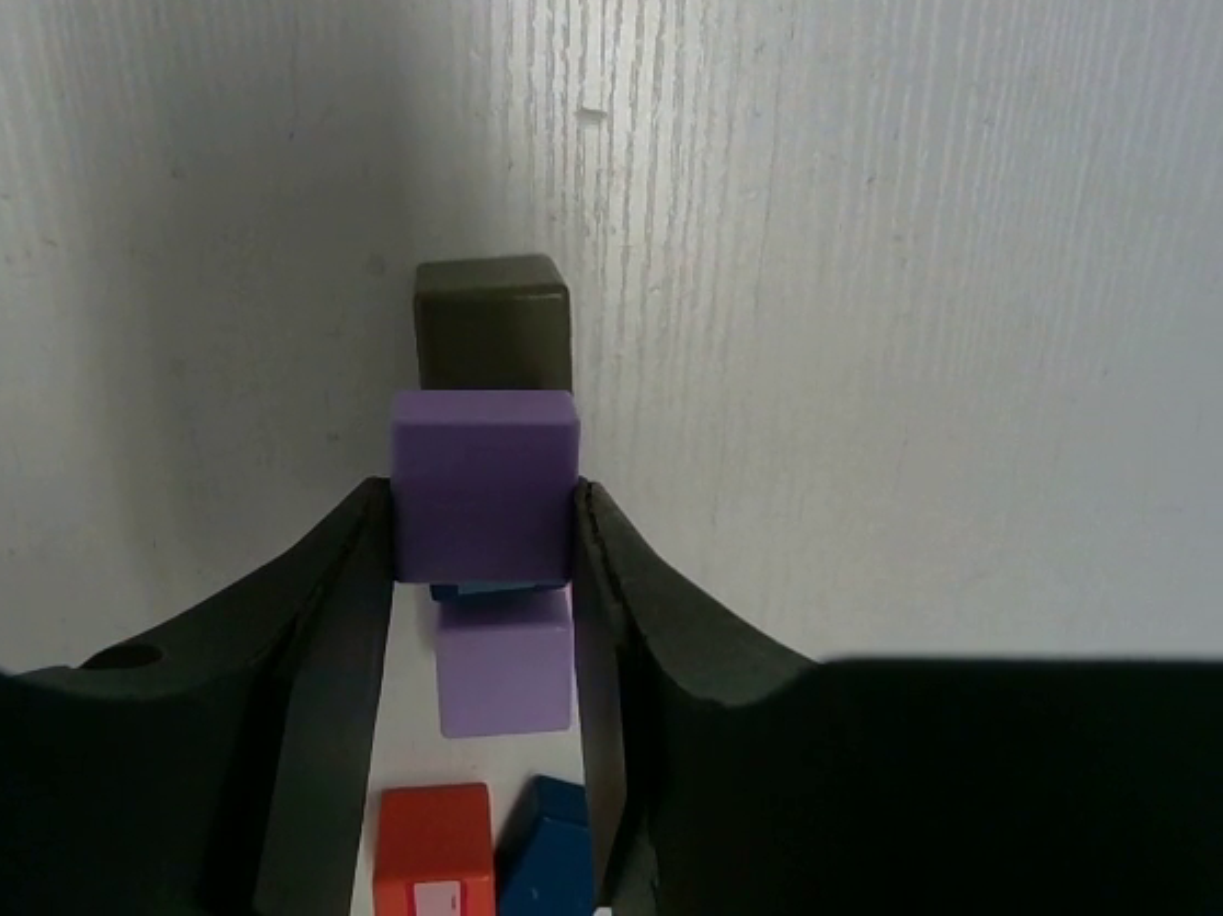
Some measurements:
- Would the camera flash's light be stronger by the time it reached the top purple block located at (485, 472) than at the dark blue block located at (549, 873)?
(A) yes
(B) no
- A
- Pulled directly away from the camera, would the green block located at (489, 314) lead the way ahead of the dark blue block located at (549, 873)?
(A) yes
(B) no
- B
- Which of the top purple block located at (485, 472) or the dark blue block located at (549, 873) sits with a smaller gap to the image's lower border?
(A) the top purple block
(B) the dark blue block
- B
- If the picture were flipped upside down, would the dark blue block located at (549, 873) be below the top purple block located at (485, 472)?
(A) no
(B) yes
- A
